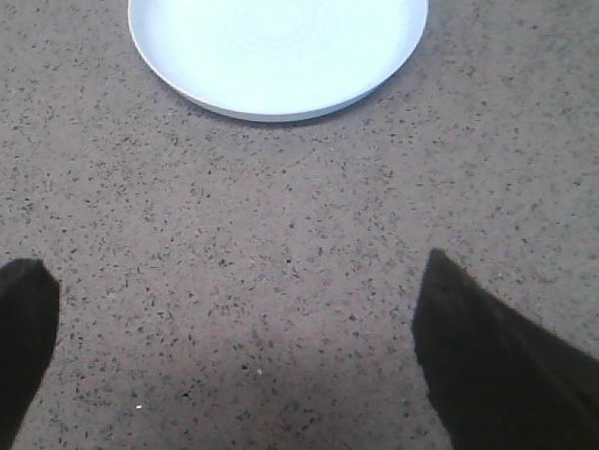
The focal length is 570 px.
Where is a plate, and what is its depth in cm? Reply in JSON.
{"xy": [268, 19], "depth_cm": 36.8}
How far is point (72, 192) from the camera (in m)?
0.311
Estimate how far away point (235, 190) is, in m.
0.305
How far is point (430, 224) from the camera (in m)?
0.286
